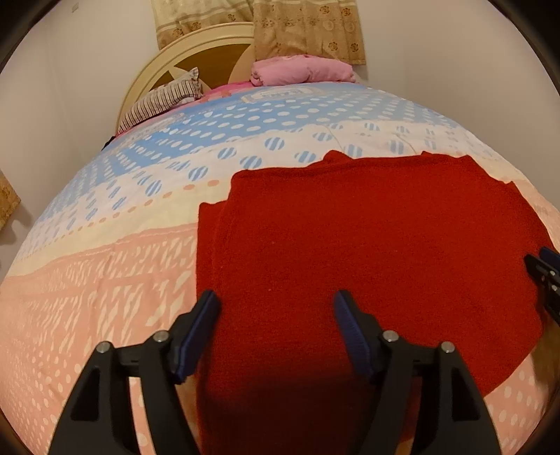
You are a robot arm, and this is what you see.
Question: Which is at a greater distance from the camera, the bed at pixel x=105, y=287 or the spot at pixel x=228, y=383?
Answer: bed at pixel x=105, y=287

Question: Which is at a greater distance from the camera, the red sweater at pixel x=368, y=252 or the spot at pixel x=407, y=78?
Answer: spot at pixel x=407, y=78

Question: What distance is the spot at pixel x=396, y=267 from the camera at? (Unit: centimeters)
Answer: 11.6

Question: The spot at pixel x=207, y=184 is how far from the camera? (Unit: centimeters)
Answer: 24.7

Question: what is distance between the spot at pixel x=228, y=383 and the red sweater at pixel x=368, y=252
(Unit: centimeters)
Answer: 11.1

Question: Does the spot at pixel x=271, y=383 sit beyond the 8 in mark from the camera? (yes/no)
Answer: No.

